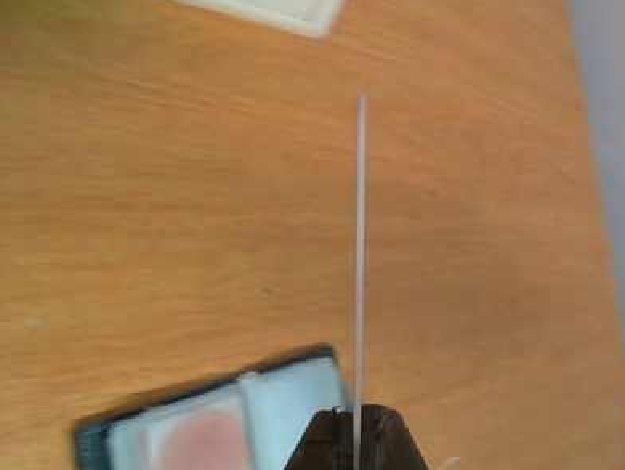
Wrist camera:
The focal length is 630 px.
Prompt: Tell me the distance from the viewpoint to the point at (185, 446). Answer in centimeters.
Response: Its depth is about 29.4 cm.

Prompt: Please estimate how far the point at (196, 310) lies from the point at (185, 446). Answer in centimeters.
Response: Roughly 6.7 cm.

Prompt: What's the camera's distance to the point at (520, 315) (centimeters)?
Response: The camera is 55.0 cm from the point at (520, 315).

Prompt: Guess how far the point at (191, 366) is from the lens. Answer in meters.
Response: 0.318 m from the camera.

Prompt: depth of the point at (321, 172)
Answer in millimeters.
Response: I'd estimate 406 mm.

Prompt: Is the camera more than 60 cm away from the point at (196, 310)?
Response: No

